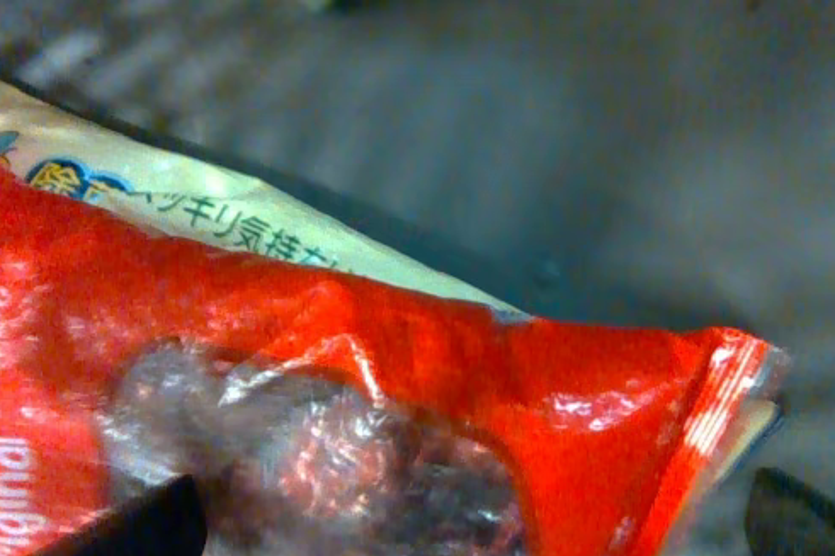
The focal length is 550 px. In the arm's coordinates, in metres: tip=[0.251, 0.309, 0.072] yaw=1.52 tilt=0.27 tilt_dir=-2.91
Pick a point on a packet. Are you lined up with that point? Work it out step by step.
Packet: pixel (359, 402)
Going straight down, the gripper lands at: (474, 502)
Gap right in the picture ≈ -0.020 m
Gap up in the picture ≈ 0.017 m
Picture right, in the arm's axes = (cos(yaw), sin(yaw)) = (cos(1.52), sin(1.52)) = (0.051, 0.999)
Picture up, in the arm's axes = (-sin(yaw), cos(yaw)) = (-0.999, 0.051)
Move = gap right · picture right + gap up · picture up = -0.020 · (0.051, 0.999) + 0.017 · (-0.999, 0.051) = (-0.018, -0.019) m
Target = tip + move = (0.251, 0.309) + (-0.018, -0.019) = (0.233, 0.290) m
Length of the move = √((-0.018)² + (-0.019)²) = 0.026 m
Lined up (within 0.02 m)? 0.026 ≥ 0.02, so no
